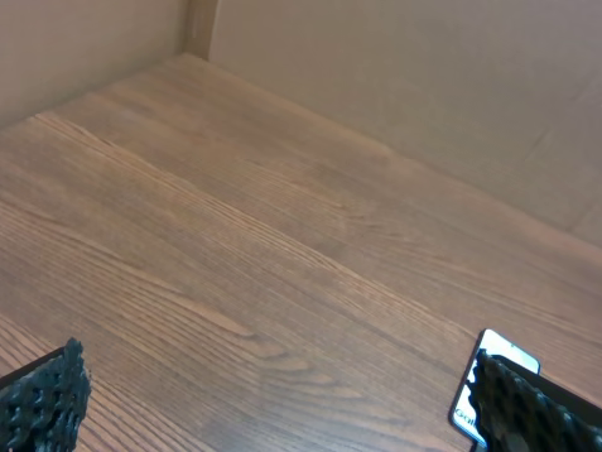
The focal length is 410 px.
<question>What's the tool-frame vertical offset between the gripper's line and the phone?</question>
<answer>Estimate: 11.7in down.</answer>
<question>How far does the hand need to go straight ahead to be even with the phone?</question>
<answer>9.1in in the pointing direction.</answer>
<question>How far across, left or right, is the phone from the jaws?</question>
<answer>Just about 7.6in right.</answer>
